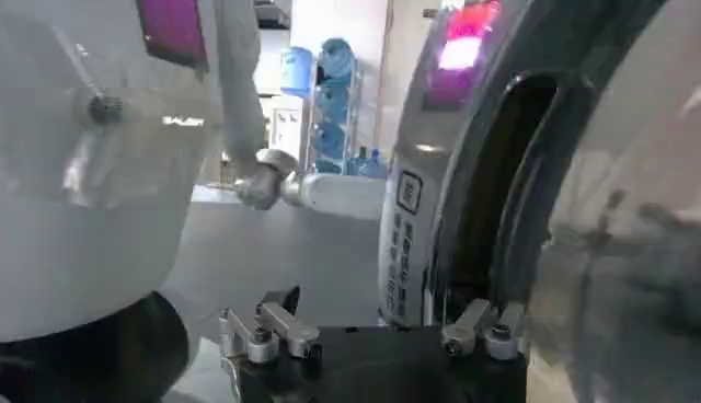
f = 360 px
How far does the surface at (368, 73) lie from the point of view of this shot?
[A] 1.1 feet
[B] 2.9 feet
[C] 4.8 feet
[D] 1.8 feet
=> [C] 4.8 feet
